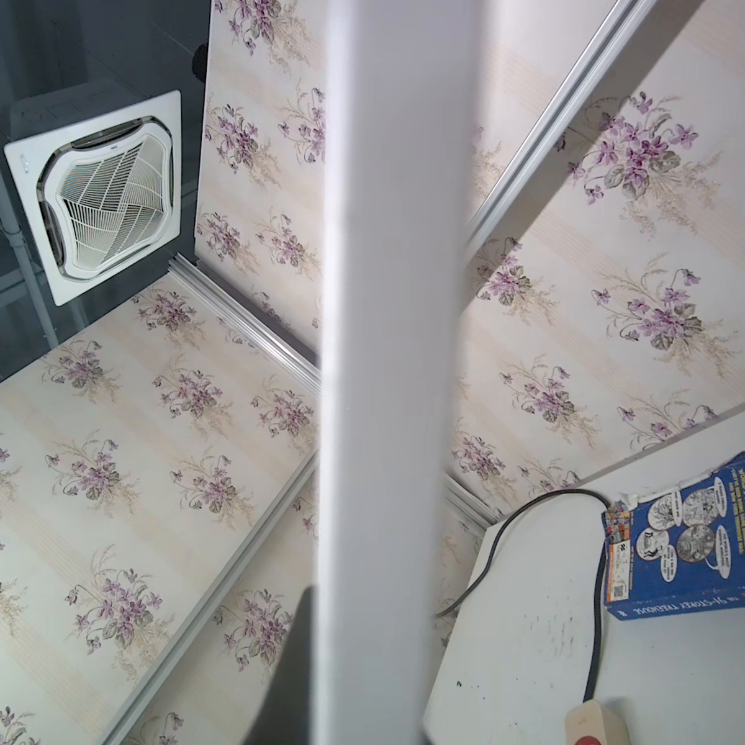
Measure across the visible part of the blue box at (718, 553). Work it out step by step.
Physical size ≈ 12.5 cm
Edge pixels: (710, 473), (725, 607)
Apparent size = √((725 - 710)² + (607 - 473)²) = 135 px
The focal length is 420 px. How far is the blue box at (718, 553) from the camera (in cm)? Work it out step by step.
Distance from the camera = focal length × physical size / apparent size = 420 × 12.5 / 135 = 38.9 cm
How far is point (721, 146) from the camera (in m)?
0.448
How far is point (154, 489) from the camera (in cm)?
77.8
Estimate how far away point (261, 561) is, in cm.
76.9
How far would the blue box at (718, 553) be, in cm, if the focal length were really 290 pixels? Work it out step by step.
Distance from the camera = focal length × physical size / apparent size = 290 × 12.5 / 135 = 26.9 cm
